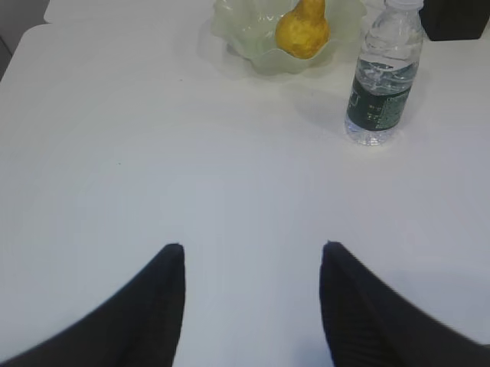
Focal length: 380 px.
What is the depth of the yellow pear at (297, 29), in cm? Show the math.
Actual size: about 7.1 cm
Edge pixels: (276, 29), (329, 29)
Size in the image = 329 - 276 = 53 px
Depth = focal length * actual size / size in the image = 380 * 7.1 / 53 = 50.9 cm
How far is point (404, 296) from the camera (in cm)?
32.6
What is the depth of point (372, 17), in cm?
59.0
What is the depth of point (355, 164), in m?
0.416
